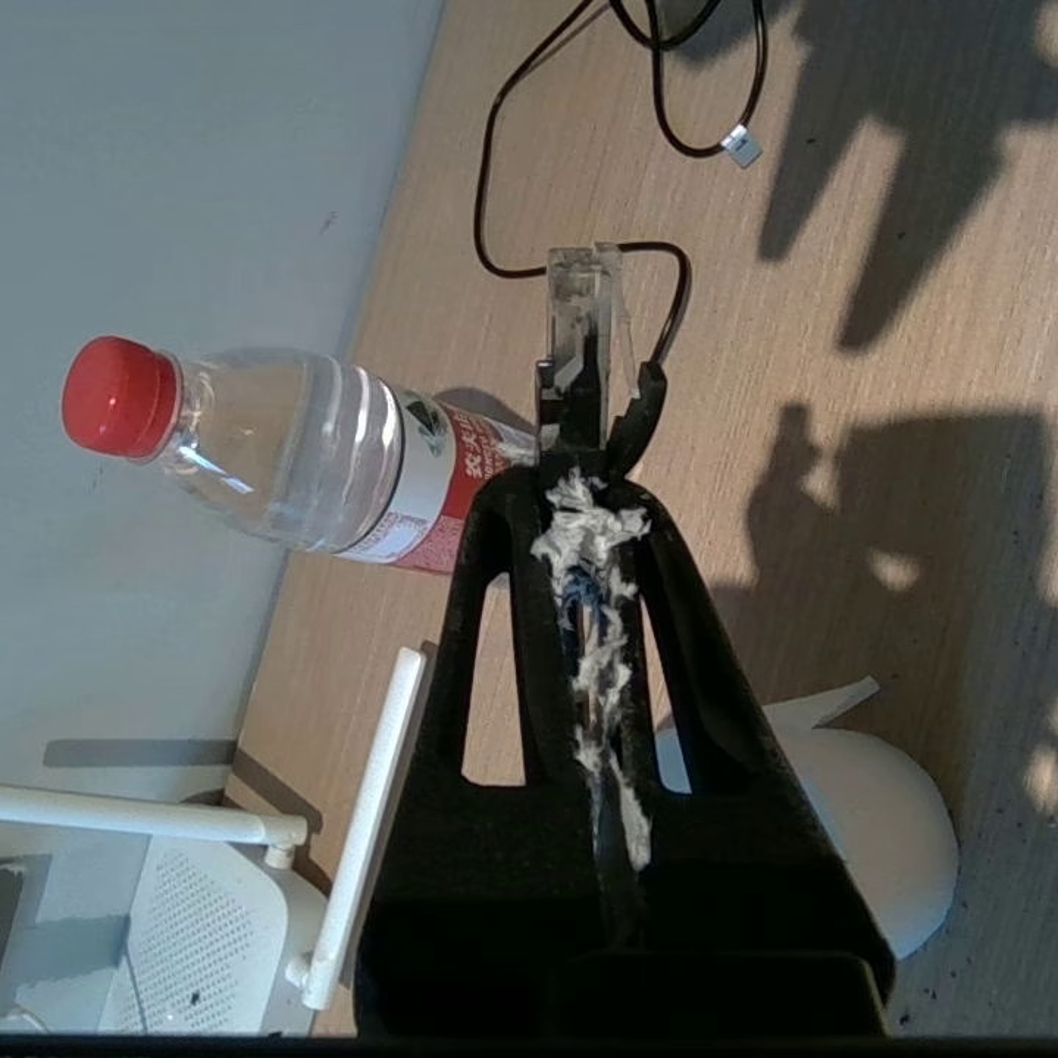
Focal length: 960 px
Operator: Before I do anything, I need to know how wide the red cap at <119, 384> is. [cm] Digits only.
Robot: 3.2
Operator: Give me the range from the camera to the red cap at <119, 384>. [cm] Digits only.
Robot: 26.1
